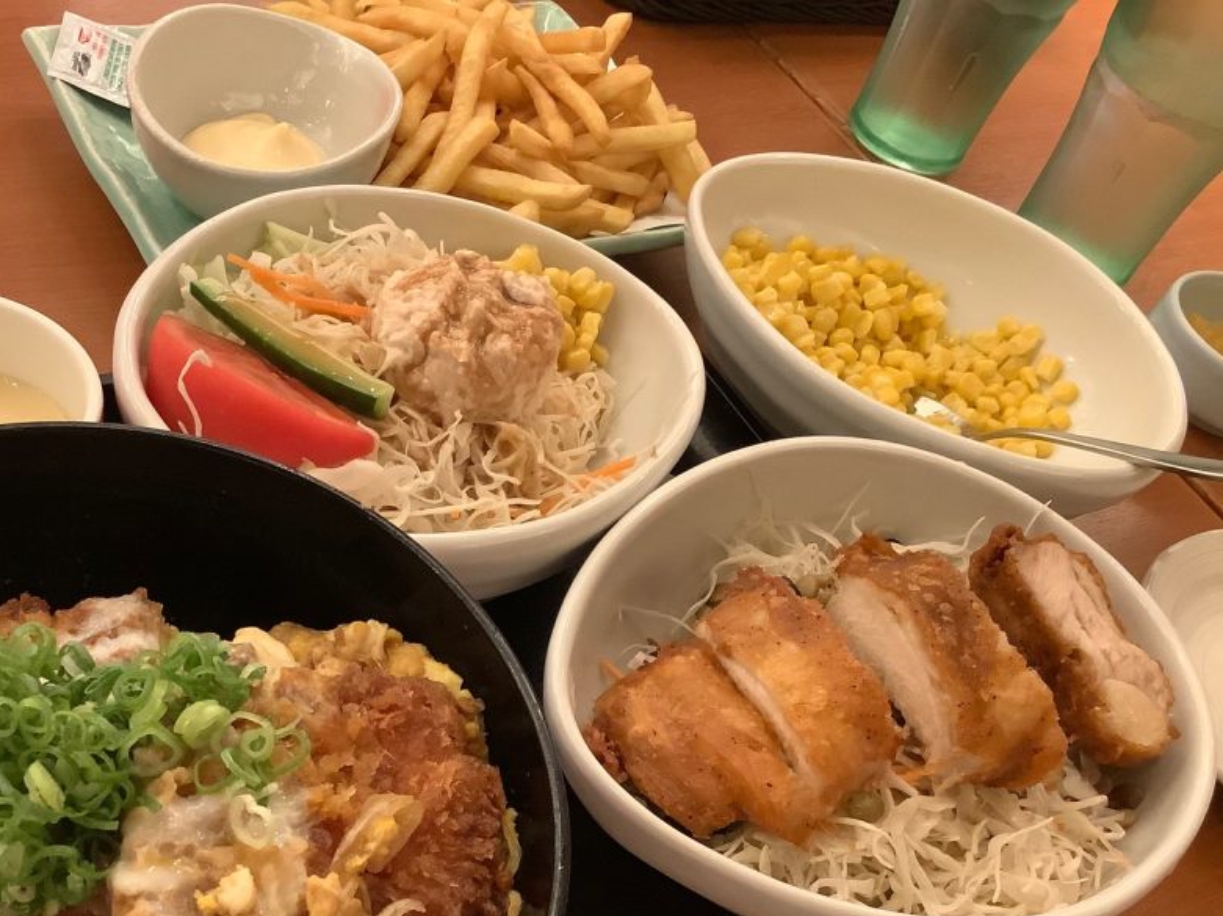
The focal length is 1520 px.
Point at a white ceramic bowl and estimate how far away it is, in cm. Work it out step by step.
Pixel: (484, 229)
Edges: (171, 245), (686, 447)
Apparent size = √((686 - 171)² + (447 - 245)²) = 553 px
True size ≈ 14.7 cm
Depth = focal length · true size / apparent size = 1520 · 14.7 / 553 = 40.4 cm
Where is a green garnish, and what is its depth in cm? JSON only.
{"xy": [82, 763], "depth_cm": 25.3}
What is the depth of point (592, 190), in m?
0.473
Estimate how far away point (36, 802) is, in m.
0.251
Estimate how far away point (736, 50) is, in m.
0.590
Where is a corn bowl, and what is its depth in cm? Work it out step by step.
Pixel: (970, 309)
Edges: (691, 221), (1181, 428)
Apparent size = √((1181 - 691)² + (428 - 221)²) = 532 px
True size ≈ 16.1 cm
Depth = focal length · true size / apparent size = 1520 · 16.1 / 532 = 46.0 cm
